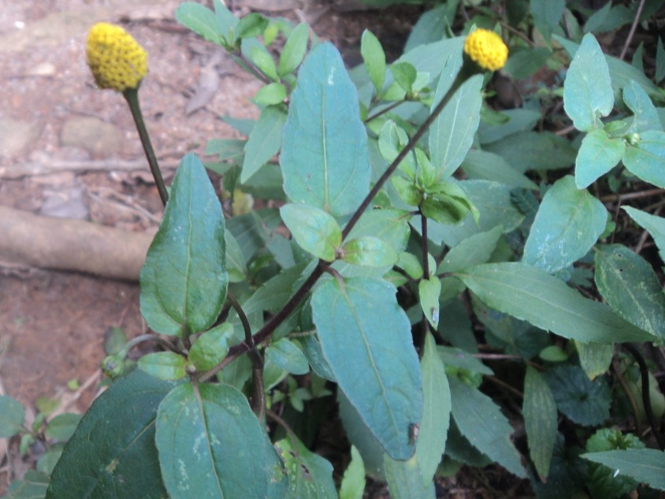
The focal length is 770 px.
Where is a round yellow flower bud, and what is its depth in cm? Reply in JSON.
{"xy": [115, 57], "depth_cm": 22.0}
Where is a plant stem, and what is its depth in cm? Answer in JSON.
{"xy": [146, 142], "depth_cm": 23.5}
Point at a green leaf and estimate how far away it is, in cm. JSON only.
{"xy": [102, 474], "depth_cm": 23.3}
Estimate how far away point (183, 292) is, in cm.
23.6
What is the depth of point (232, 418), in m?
0.225
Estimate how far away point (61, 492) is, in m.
0.232
